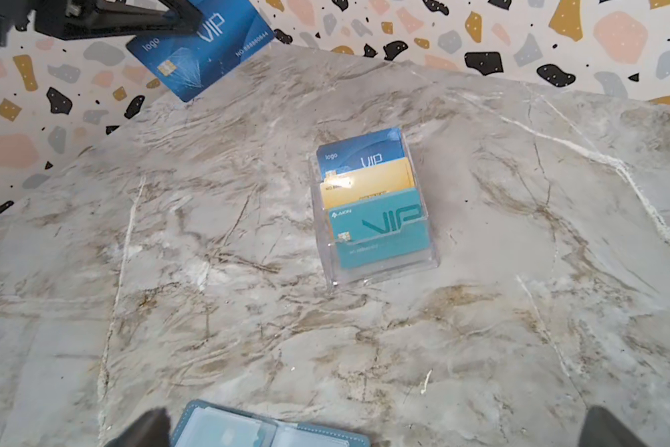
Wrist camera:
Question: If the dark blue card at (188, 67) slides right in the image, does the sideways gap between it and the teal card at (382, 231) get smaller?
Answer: yes

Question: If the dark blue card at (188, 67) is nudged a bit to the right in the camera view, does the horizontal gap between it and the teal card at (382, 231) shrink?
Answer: yes

